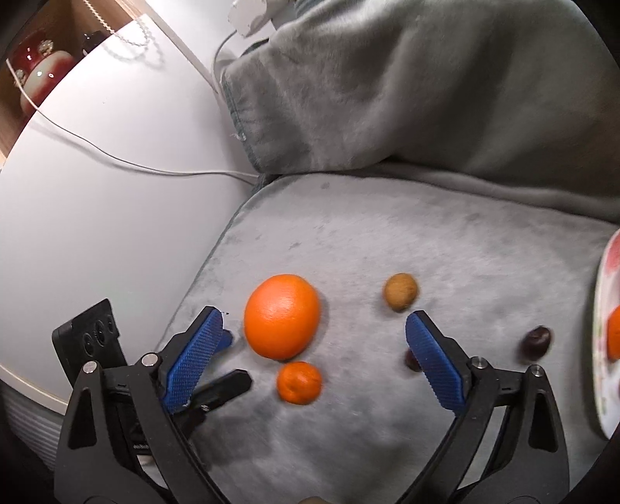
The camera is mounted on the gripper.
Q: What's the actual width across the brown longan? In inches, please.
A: Approximately 1.1 in.
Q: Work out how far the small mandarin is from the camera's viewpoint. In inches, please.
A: Approximately 6.2 in.
